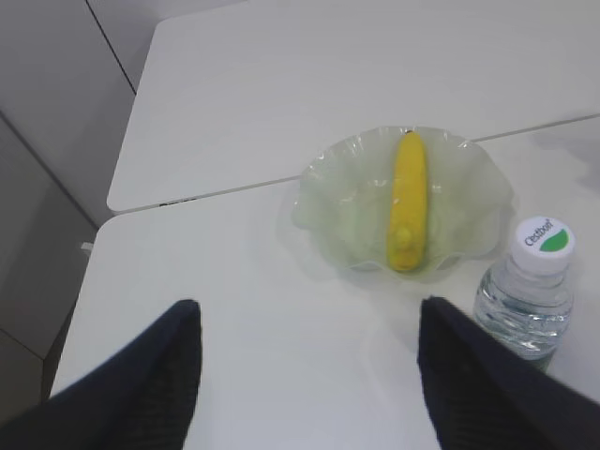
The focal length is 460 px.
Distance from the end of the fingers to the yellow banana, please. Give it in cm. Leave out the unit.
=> 28
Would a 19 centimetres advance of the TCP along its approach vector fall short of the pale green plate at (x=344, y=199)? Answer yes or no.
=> Yes.
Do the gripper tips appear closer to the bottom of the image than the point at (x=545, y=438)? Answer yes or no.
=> No.
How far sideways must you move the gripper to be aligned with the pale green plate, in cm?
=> 5 to the right
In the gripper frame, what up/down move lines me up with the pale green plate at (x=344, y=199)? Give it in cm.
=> 11 down
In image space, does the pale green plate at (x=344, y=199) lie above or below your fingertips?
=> Above.
